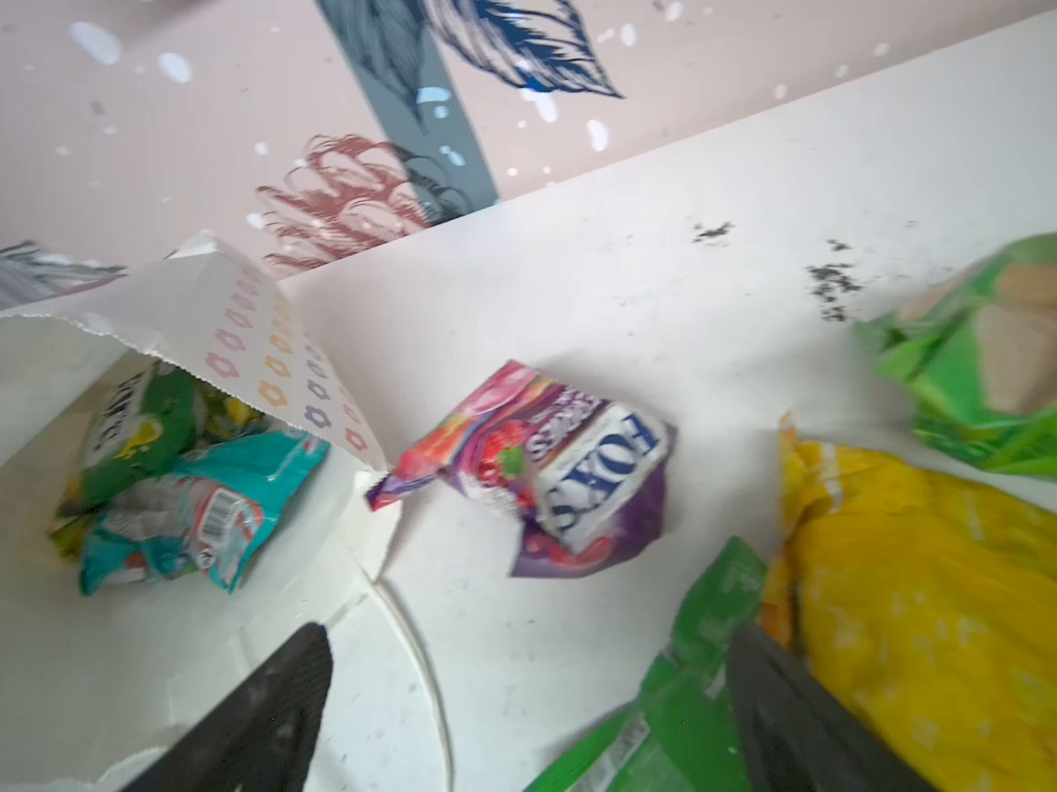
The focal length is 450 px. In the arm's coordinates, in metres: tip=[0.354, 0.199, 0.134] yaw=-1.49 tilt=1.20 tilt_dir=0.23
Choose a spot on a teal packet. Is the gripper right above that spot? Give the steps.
Teal packet: at (205, 508)
Spot straight below the gripper: (627, 715)
Error right in the image ≈ -0.245 m
Error up in the image ≈ 0.104 m
Image right, in the arm's axes = (cos(yaw), sin(yaw)) = (cos(-1.49), sin(-1.49)) = (0.081, -0.997)
Image up, in the arm's axes = (-sin(yaw), cos(yaw)) = (0.997, 0.081)
Move = error right × image right + error up × image up = -0.245 × (0.081, -0.997) + 0.104 × (0.997, 0.081) = (0.084, 0.253) m
Goal = tip + move = (0.354, 0.199) + (0.084, 0.253) = (0.438, 0.452) m
Distance to move = √(0.084² + 0.253²) = 0.267 m
Lined up (within 0.02 m)? 0.267 ≥ 0.02, so no
